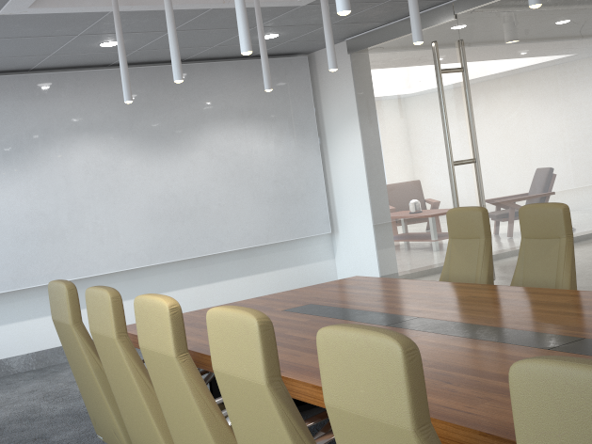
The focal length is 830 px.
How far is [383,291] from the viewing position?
21.2 ft

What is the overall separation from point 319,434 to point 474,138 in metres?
5.88

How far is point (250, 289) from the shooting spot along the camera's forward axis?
1121 cm

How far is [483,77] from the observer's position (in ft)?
29.7

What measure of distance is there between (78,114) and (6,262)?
6.41 ft

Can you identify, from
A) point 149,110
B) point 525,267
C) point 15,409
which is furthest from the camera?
point 149,110

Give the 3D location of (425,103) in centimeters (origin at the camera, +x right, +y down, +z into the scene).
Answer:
(151, -138, 985)

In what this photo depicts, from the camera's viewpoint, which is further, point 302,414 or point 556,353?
point 302,414

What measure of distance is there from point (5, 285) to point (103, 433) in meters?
4.37

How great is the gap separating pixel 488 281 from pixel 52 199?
17.2ft

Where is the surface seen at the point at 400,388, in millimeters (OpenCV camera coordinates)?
(285, 459, 2353)

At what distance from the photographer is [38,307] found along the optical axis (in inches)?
381

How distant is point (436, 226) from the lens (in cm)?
1002

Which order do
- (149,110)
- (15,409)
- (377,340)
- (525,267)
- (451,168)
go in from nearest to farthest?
(377,340), (525,267), (15,409), (451,168), (149,110)

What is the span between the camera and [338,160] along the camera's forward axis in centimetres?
1152

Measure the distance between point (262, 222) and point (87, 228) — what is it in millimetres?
2409

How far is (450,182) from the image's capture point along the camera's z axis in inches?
371

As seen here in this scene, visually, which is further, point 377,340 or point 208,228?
point 208,228

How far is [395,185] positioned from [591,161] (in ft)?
9.47

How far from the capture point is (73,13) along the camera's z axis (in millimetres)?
7017

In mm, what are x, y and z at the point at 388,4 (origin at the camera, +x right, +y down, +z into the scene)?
(969, -2299, 8843)

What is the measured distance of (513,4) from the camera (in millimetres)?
8551
